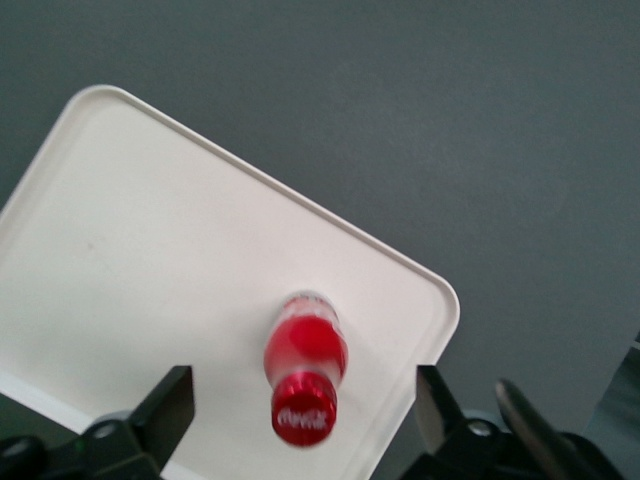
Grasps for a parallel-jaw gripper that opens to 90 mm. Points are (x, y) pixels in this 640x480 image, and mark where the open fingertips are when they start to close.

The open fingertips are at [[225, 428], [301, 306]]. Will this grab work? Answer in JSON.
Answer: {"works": false, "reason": "slips"}

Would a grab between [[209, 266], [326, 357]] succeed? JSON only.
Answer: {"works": false, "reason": "finger_hits_object"}

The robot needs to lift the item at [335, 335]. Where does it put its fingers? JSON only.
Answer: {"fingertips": [[249, 340], [360, 432]]}

